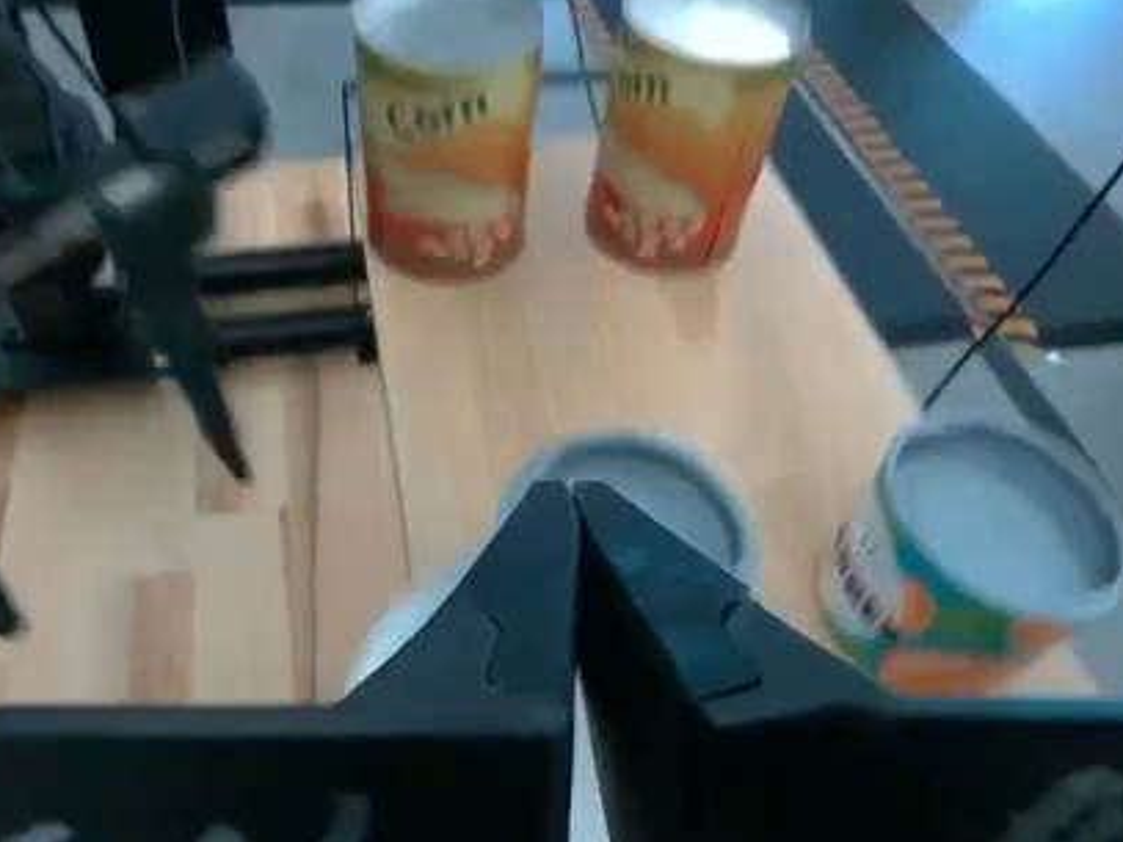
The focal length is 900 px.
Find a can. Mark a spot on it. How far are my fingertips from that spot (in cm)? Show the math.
Where the fingertips would meet: at (583, 516), depth ≈ 10.9 cm
Can: at (448, 26), depth ≈ 29.8 cm
Forward = object depth − fingertip depth = 29.8 − 10.9 = 18.9 cm
Right of the fingertips ≈ -2.7 cm
Down from the fingertips ≈ -13.0 cm
Total distance = √(forward² + right² + down²) = √(18.9² + (-2.7)² + (-13.0)²) = 23.1 cm
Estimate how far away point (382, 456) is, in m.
0.48
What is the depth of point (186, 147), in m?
0.22
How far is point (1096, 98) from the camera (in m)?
2.17
